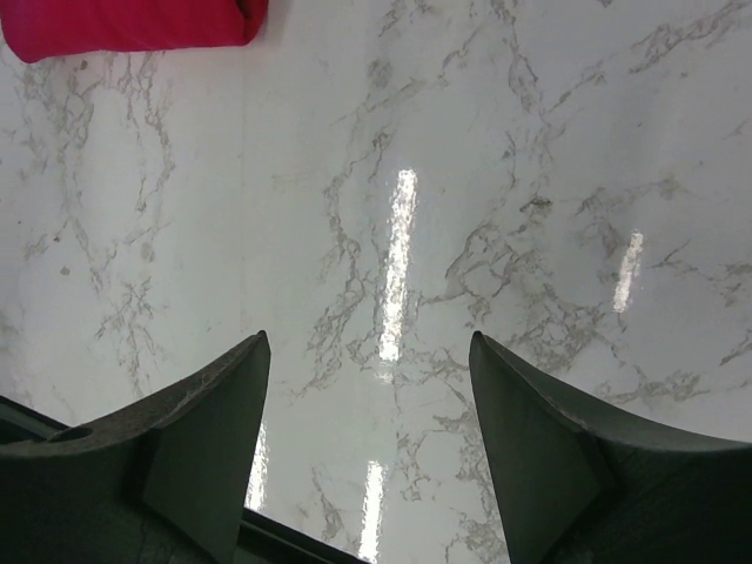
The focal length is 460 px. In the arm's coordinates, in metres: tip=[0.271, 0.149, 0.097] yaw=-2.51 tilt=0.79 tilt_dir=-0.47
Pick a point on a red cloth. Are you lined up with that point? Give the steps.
Red cloth: at (40, 28)
Going straight down, the gripper lands at: (442, 296)
Error right in the image: about -0.229 m
Error up in the image: about 0.145 m
Image right, in the arm's axes = (cos(yaw), sin(yaw)) = (cos(-2.51), sin(-2.51)) = (-0.807, -0.590)
Image up, in the arm's axes = (-sin(yaw), cos(yaw)) = (0.590, -0.807)
Move = error right * image right + error up * image up = -0.229 * (-0.807, -0.590) + 0.145 * (0.590, -0.807) = (0.270, 0.018) m
Target = tip + move = (0.271, 0.149) + (0.270, 0.018) = (0.541, 0.167) m
Length of the move = sqrt(0.270^2 + 0.018^2) = 0.271 m
Lined up (within 0.02 m)? 0.271 >= 0.02, so no
